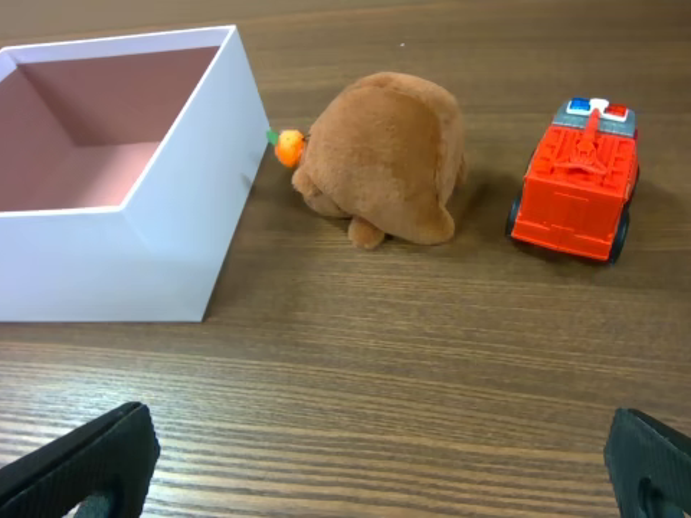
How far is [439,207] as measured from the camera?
272mm

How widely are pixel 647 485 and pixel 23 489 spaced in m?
0.097

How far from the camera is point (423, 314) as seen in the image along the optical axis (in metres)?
0.259

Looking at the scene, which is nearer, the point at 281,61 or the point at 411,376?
the point at 411,376

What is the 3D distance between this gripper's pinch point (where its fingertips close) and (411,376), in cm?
14.7

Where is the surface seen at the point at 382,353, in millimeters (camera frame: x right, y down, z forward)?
(20, 50, 248)

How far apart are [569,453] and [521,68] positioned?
34.1cm

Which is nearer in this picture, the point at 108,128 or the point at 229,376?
the point at 229,376

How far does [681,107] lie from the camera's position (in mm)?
340

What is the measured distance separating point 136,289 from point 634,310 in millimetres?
269

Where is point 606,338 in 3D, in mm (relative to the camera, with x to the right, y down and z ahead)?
(134, 41, 230)

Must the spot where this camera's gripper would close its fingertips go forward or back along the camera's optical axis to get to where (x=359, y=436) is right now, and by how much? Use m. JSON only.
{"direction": "forward", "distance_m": 0.127}

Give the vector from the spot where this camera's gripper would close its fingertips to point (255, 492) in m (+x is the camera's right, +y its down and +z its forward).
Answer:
(-0.047, 0.071, 0.119)

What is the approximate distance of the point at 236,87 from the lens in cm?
33.3

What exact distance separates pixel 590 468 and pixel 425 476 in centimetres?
7.2

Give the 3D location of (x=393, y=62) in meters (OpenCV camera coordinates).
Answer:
(0.048, -0.192, 0.453)

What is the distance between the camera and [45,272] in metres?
0.258

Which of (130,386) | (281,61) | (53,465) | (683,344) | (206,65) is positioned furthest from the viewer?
(281,61)

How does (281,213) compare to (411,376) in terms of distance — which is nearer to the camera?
(411,376)

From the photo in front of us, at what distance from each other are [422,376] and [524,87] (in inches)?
11.22

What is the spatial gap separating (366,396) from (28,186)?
0.329 meters

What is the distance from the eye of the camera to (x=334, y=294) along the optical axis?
0.280 metres

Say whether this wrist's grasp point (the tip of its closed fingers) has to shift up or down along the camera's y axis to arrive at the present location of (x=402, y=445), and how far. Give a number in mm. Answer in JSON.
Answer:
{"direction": "down", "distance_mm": 52}

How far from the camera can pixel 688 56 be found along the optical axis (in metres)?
0.383

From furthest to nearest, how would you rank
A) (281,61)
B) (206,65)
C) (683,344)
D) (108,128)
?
1. (281,61)
2. (108,128)
3. (206,65)
4. (683,344)

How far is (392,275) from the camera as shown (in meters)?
0.282

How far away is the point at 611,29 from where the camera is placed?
433 mm
